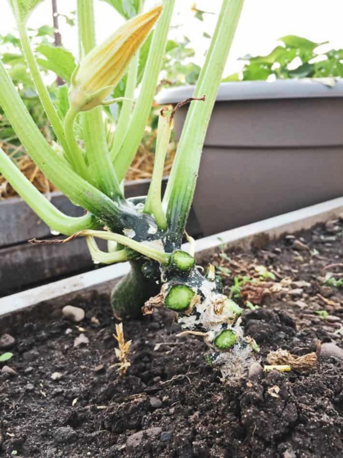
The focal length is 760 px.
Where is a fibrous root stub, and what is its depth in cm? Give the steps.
Position in the image: (210, 322)
Endpoints: (170, 281), (249, 366)
Size in the image = sqrt((249 - 170)^2 + (366 - 281)^2) = 116 px
Real size: about 10.8 cm
Depth = focal length * real size / size in the image = 760 * 10.8 / 116 = 70.8 cm
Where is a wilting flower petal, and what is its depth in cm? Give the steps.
Position in the image: (109, 62)
Endpoints: (71, 106), (159, 6)
Size in the image = sqrt((159 - 71)^2 + (106 - 6)^2) = 133 px
Real size: about 11.0 cm
Depth = focal length * real size / size in the image = 760 * 11.0 / 133 = 62.9 cm
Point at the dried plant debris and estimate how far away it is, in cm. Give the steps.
Position in the image: (122, 351)
Endpoints: (120, 323), (123, 376)
Size in the image = sqrt((123 - 120)^2 + (376 - 323)^2) = 53 px
Real size: about 5.9 cm
Depth = focal length * real size / size in the image = 760 * 5.9 / 53 = 84.6 cm
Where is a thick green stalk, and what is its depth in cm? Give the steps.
Position in the image: (42, 87)
Endpoints: (14, 2), (68, 156)
Size in the image = sqrt((68 - 14)^2 + (156 - 2)^2) = 163 px
Real size: about 15.2 cm
Depth = focal length * real size / size in the image = 760 * 15.2 / 163 = 70.9 cm
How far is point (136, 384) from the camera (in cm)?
81.0
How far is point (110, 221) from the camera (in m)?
0.740
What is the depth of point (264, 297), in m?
1.025
